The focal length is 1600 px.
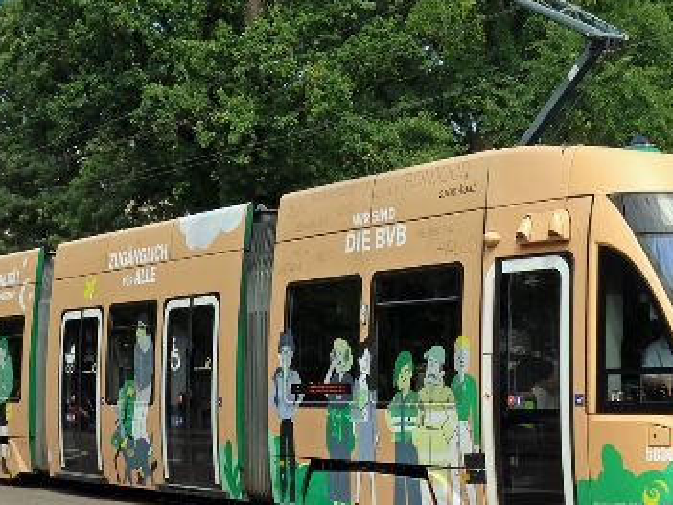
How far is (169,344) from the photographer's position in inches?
738

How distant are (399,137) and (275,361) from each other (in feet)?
60.7

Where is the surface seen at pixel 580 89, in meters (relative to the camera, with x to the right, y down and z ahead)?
(5.19, -3.47, 33.90)

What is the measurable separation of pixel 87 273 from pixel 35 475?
5.32 metres

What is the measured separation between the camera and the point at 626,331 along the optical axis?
39.4 ft

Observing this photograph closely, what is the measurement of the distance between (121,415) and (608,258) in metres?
9.25

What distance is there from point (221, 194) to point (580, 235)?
2245cm

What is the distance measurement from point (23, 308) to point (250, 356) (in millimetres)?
7286

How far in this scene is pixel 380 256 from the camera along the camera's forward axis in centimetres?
1474

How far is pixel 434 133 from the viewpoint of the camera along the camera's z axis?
113 feet

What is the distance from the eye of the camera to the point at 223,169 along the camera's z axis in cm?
3373

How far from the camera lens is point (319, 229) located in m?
15.8

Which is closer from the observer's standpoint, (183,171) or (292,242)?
(292,242)

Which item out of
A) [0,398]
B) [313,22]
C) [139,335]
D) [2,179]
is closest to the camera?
[139,335]

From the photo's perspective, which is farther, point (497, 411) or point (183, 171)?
point (183, 171)

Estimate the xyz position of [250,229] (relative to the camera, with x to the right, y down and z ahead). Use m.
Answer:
(-0.93, -0.25, 17.35)

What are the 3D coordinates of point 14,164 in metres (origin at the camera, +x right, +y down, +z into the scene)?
(-9.29, -2.55, 46.29)

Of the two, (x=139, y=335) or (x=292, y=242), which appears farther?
(x=139, y=335)

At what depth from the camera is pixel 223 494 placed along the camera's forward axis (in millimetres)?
17441

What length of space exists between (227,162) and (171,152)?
1594mm

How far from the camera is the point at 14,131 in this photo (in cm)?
4453

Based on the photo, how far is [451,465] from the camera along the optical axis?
1338 centimetres

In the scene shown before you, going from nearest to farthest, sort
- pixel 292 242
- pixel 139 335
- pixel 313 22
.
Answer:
pixel 292 242 < pixel 139 335 < pixel 313 22
